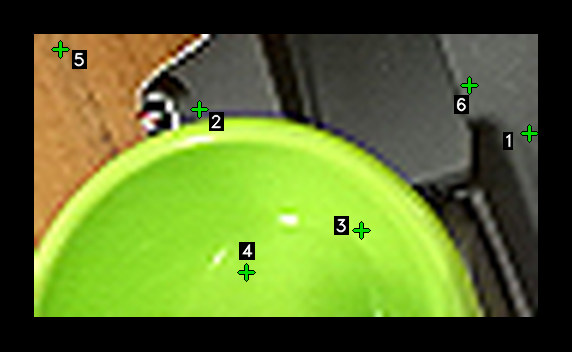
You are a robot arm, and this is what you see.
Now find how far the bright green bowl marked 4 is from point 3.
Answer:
39 mm
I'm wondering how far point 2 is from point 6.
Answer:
333 mm
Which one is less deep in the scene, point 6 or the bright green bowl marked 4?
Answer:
the bright green bowl marked 4
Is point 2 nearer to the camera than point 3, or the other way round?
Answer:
point 3
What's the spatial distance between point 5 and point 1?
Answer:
1091 mm
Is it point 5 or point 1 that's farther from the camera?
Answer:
point 5
